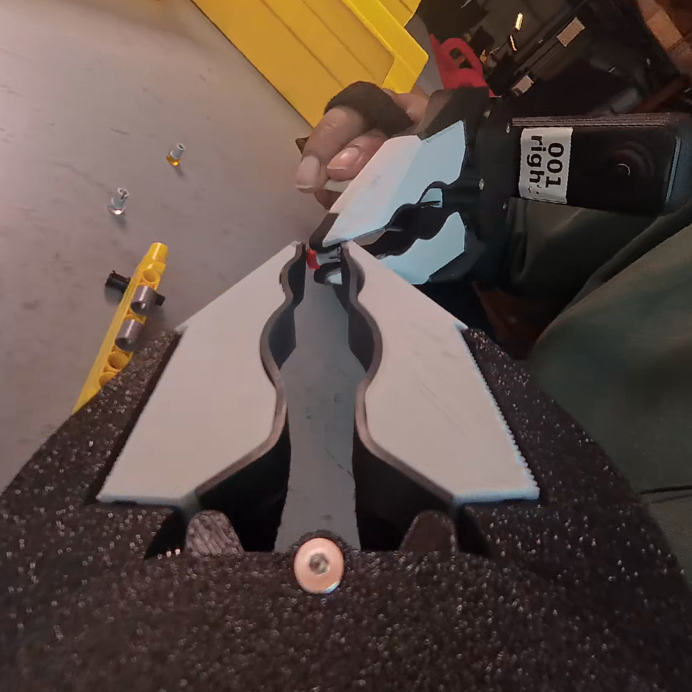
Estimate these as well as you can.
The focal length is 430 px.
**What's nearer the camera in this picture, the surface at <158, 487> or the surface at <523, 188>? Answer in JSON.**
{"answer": "surface at <158, 487>"}

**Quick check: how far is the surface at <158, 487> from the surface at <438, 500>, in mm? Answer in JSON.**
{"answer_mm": 42}

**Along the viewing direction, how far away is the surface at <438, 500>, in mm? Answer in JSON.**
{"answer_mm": 69}

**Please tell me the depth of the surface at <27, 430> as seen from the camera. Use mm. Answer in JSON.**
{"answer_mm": 135}

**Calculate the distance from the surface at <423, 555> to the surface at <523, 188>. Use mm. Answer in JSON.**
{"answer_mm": 242}

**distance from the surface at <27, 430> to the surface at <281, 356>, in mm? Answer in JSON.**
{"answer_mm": 90}

